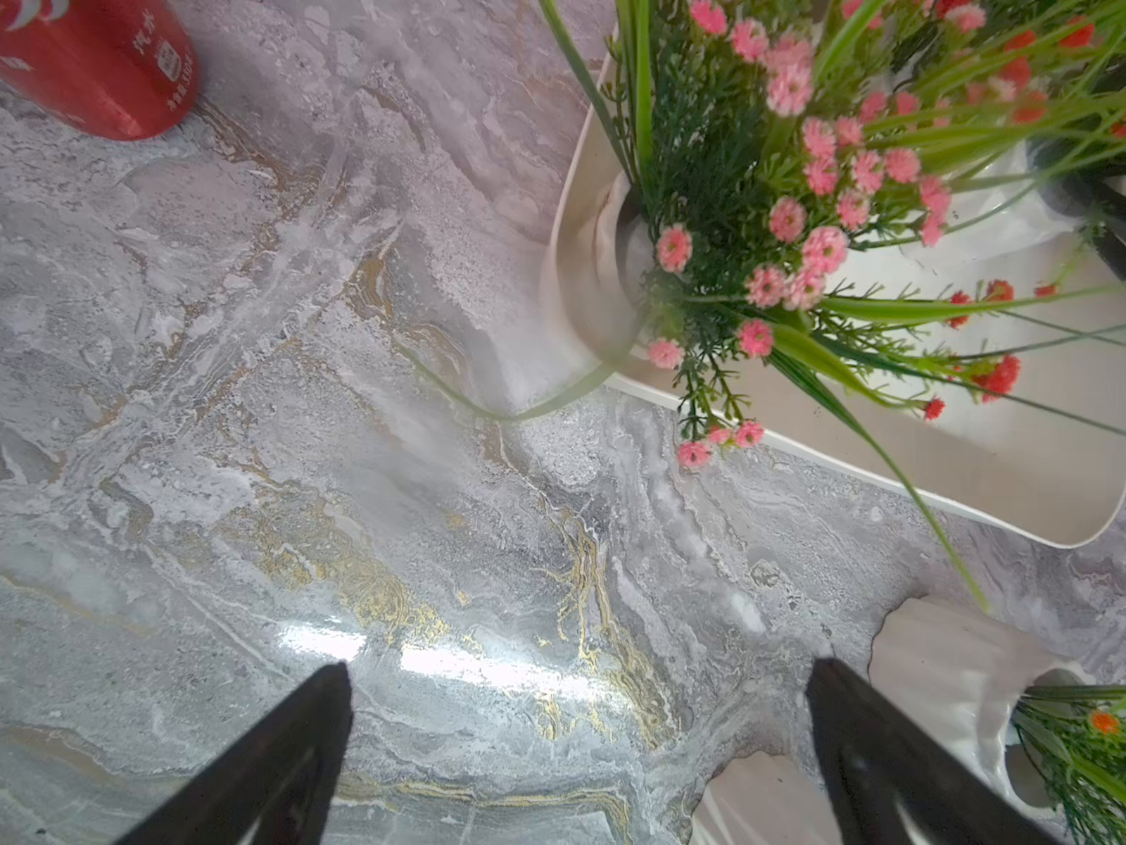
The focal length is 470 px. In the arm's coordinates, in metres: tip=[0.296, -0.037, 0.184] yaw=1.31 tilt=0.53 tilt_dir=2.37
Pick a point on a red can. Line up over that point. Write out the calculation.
Red can: at (102, 60)
Spot straight below the gripper: (497, 508)
Gap right in the image ≈ -0.144 m
Gap up in the image ≈ 0.168 m
Image right, in the arm's axes = (cos(yaw), sin(yaw)) = (cos(1.31), sin(1.31)) = (0.258, 0.966)
Image up, in the arm's axes = (-sin(yaw), cos(yaw)) = (-0.966, 0.258)
Move = gap right * image right + gap up * image up = -0.144 * (0.258, 0.966) + 0.168 * (-0.966, 0.258) = (-0.199, -0.096) m
Goal = tip + move = (0.296, -0.037) + (-0.199, -0.096) = (0.097, -0.133) m
Distance to move = sqrt((-0.199)^2 + (-0.096)^2) = 0.221 m
Lined up before moving (within 0.02 m)? 0.221 >= 0.02, so no
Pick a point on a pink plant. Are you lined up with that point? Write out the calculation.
Pink plant: at (674, 241)
Spot straight below the gripper: (497, 508)
Gap right in the image ≈ 0.032 m
Gap up in the image ≈ 0.093 m
Image right, in the arm's axes = (cos(yaw), sin(yaw)) = (cos(1.31), sin(1.31)) = (0.258, 0.966)
Image up, in the arm's axes = (-sin(yaw), cos(yaw)) = (-0.966, 0.258)
Move = gap right * image right + gap up * image up = 0.032 * (0.258, 0.966) + 0.093 * (-0.966, 0.258) = (-0.082, 0.055) m
Goal = tip + move = (0.296, -0.037) + (-0.082, 0.055) = (0.214, 0.018) m
Distance to move = sqrt((-0.082)^2 + 0.055^2) = 0.099 m
Lined up (within 0.02 m)? 0.099 >= 0.02, so no
